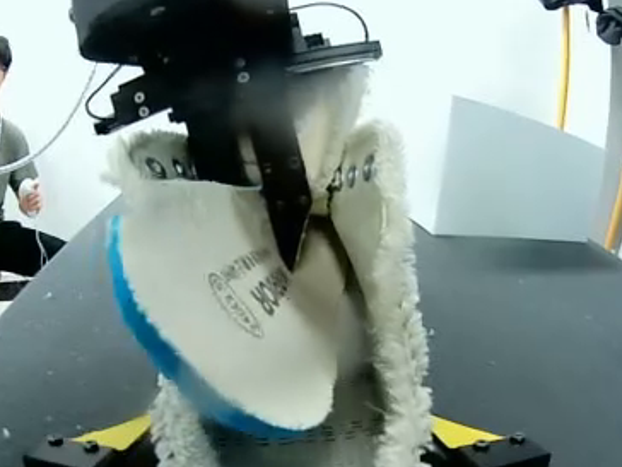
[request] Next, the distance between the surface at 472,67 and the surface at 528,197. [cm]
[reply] 151.4 centimeters.
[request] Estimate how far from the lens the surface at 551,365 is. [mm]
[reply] 164 millimeters.
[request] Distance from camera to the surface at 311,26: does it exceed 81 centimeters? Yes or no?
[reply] Yes.
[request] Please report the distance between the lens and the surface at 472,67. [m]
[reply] 1.527 meters.
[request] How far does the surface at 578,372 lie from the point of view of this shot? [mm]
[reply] 157 millimeters.
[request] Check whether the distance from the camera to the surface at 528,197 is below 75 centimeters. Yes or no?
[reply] Yes.
